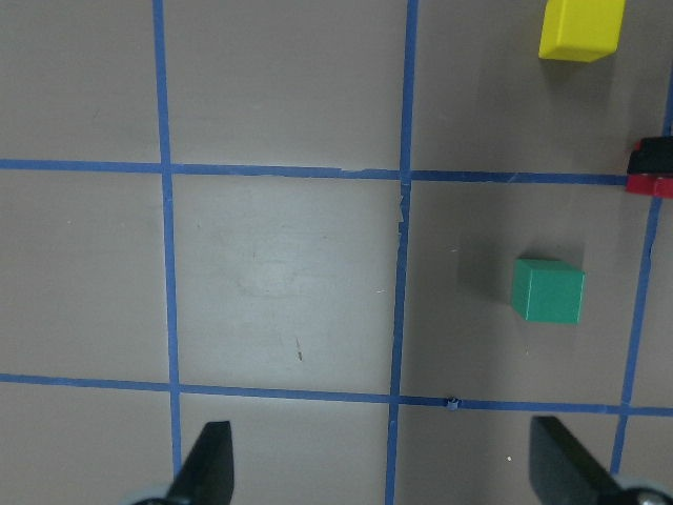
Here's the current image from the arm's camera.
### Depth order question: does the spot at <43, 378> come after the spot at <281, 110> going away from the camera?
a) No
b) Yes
b

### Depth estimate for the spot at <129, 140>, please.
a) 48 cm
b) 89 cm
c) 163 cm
a

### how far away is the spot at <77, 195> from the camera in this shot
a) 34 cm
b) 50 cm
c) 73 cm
b

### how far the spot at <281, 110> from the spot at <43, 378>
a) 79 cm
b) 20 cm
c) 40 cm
c

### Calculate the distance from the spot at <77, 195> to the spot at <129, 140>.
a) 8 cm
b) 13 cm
a

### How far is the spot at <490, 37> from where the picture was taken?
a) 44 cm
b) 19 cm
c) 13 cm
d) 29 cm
a

